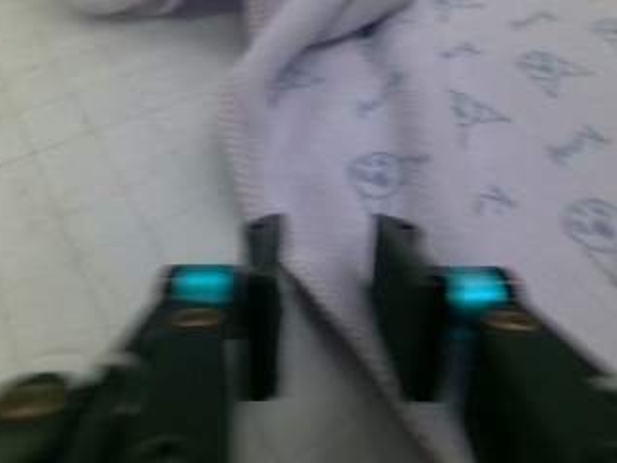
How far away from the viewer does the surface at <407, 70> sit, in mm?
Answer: 161 mm, roughly.
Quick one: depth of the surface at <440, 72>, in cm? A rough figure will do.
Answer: Roughly 17 cm.
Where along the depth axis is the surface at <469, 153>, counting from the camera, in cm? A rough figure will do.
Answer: Its depth is about 14 cm.
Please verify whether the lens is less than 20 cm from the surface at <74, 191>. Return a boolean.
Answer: true
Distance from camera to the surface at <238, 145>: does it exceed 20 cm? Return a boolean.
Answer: false
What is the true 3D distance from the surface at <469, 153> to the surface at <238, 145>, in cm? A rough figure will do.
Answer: Estimated: 8 cm.
